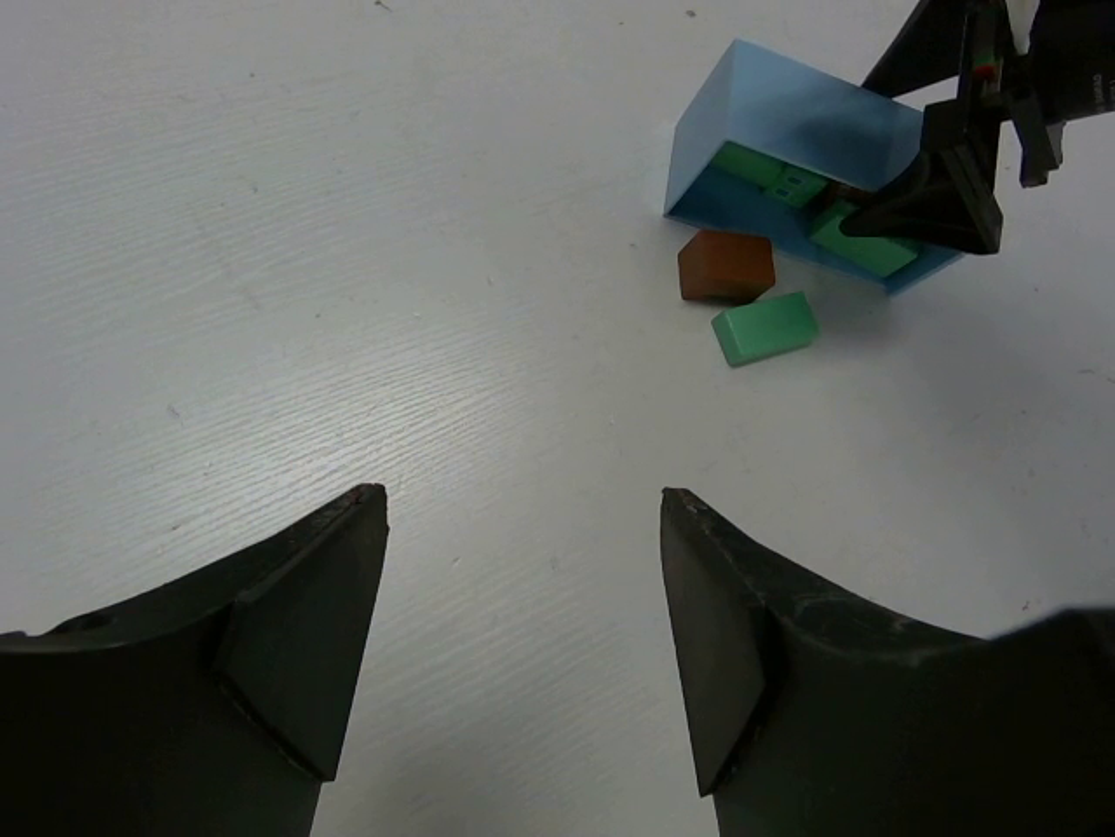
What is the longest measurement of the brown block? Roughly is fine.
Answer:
5 centimeters
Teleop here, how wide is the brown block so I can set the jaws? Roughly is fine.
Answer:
4 centimeters
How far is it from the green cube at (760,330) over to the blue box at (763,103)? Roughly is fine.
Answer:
12 centimeters
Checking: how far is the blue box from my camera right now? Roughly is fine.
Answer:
36 centimeters
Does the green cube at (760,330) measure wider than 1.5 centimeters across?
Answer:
yes
